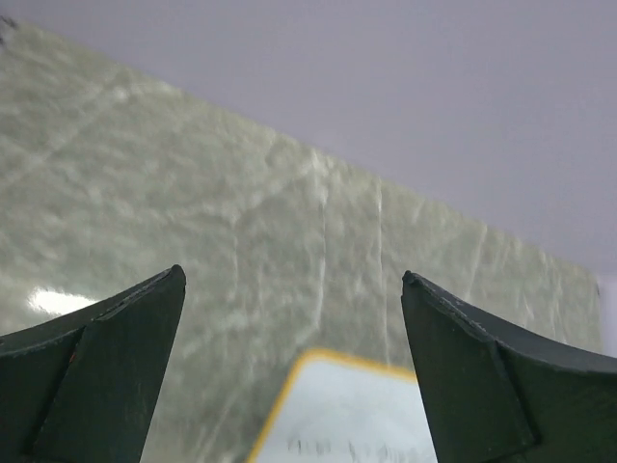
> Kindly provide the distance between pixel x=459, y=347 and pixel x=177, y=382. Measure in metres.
~0.408m
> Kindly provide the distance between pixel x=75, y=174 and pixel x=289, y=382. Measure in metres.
~0.344m
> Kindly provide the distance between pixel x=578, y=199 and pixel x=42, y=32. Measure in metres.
~0.797m
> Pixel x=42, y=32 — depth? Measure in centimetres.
~47.1cm
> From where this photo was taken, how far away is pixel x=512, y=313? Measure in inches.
~26.7in
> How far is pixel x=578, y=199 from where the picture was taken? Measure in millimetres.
~589mm
